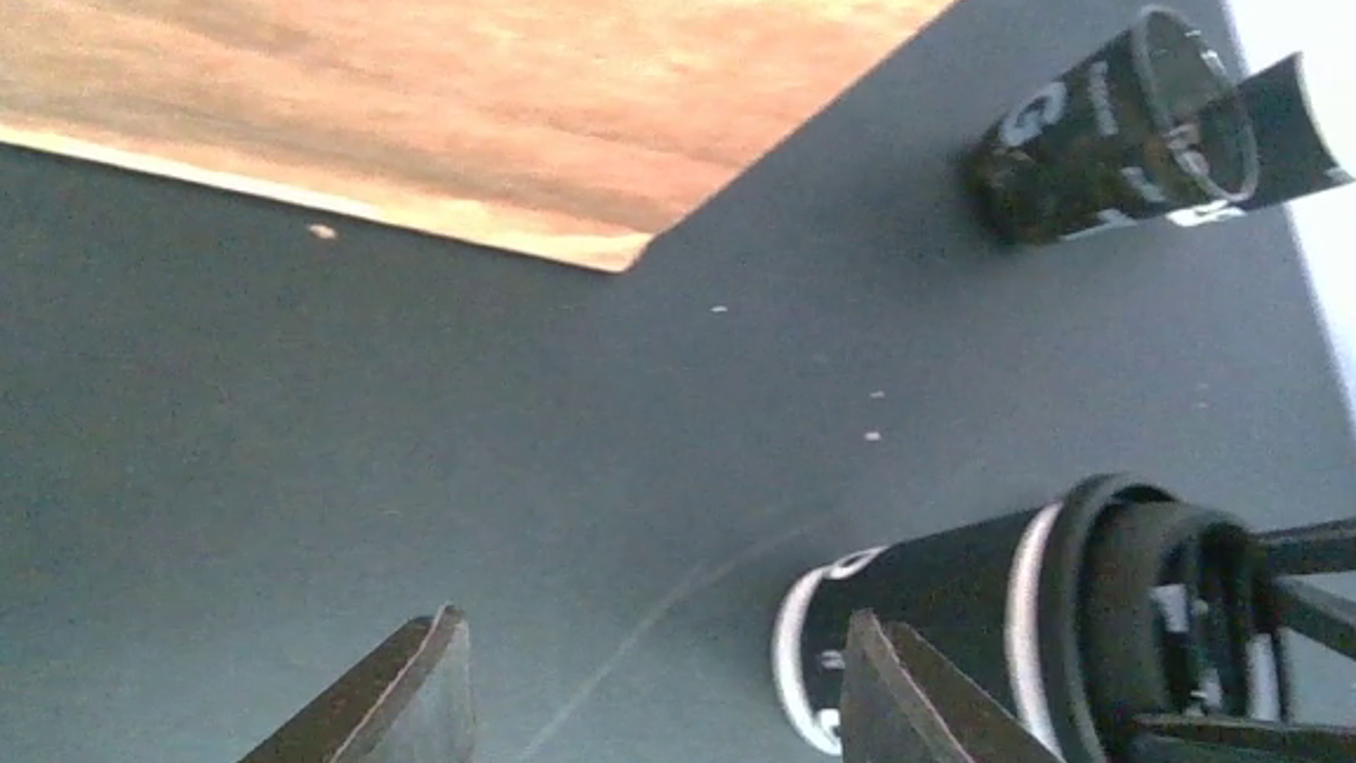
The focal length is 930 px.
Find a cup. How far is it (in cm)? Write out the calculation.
Location: (1140, 135)
Endpoints: (1012, 241), (1229, 79)
Span in the image = √((1229 − 1012)² + (241 − 79)²) = 271 px
True span ≈ 11.5 cm
Depth = focal length × true span ÷ span in the image = 930 × 11.5 ÷ 271 = 39.5 cm
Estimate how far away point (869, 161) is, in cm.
39.1
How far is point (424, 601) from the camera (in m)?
0.231
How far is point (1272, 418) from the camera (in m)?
0.560
